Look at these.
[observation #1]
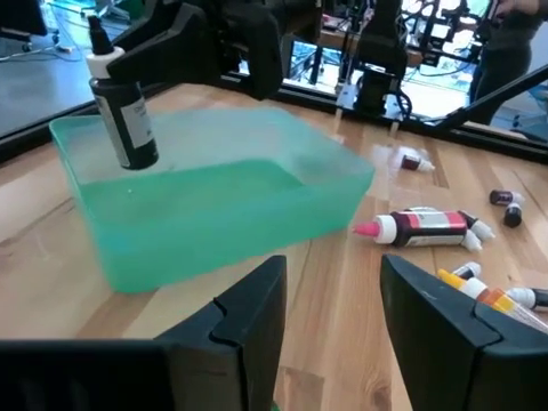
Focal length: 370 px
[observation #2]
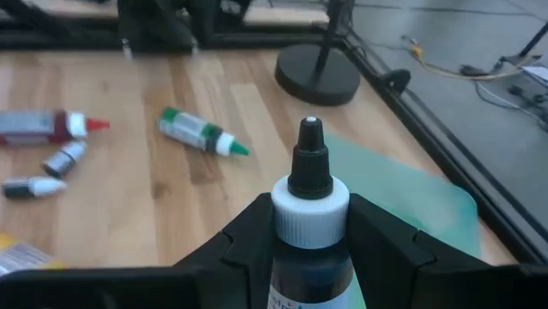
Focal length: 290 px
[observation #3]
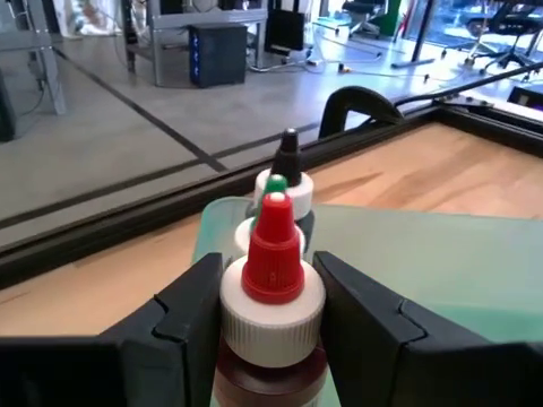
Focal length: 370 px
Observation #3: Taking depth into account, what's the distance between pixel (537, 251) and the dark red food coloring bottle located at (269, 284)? ~216 mm
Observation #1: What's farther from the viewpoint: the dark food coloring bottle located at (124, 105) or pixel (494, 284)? Pixel (494, 284)
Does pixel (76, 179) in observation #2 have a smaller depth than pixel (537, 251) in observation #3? No
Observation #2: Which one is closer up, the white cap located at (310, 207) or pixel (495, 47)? The white cap located at (310, 207)
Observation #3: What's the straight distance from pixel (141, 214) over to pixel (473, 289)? ~238 mm
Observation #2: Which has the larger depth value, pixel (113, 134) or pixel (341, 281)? Pixel (113, 134)
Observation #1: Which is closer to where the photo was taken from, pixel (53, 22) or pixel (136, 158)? Pixel (136, 158)
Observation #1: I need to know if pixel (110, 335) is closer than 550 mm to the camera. Yes
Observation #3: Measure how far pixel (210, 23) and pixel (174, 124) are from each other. ~1070 mm
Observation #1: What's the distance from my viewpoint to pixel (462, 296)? ~73 mm
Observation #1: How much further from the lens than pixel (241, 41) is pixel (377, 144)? ~335 mm
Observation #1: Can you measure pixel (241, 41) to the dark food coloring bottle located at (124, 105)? ~102 mm
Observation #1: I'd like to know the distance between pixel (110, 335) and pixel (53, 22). ~4510 mm
